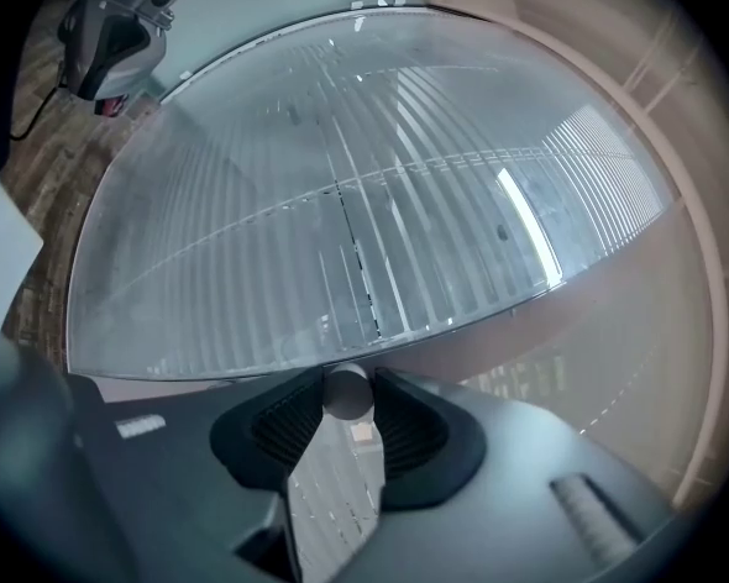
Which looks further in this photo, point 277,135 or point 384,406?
point 277,135

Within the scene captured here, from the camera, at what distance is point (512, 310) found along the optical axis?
105 millimetres

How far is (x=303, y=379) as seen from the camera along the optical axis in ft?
0.275

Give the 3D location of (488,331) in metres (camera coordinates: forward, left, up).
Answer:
(0.103, -0.075, -0.025)

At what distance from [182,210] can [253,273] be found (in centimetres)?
18.3

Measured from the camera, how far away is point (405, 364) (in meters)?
0.108

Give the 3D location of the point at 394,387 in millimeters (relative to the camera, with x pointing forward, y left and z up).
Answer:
(79, -14, -42)

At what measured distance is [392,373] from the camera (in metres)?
0.089

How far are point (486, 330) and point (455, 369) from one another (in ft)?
0.102

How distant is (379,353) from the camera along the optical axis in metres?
0.108

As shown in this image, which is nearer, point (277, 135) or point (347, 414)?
point (347, 414)

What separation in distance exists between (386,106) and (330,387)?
0.313 metres

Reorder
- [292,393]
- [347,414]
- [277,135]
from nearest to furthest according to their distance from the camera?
1. [292,393]
2. [347,414]
3. [277,135]

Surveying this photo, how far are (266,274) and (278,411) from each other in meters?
0.117

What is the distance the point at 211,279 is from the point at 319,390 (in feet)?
0.490

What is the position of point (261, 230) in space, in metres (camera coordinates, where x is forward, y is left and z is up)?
(0.159, 0.099, 0.058)

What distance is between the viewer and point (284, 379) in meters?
0.077

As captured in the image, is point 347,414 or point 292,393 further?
point 347,414

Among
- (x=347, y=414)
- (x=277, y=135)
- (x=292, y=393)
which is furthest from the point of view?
(x=277, y=135)

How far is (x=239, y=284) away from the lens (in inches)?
5.72

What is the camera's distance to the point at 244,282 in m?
0.146

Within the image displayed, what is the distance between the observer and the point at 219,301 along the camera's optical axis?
14.3 cm

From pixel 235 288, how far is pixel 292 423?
12.5 cm
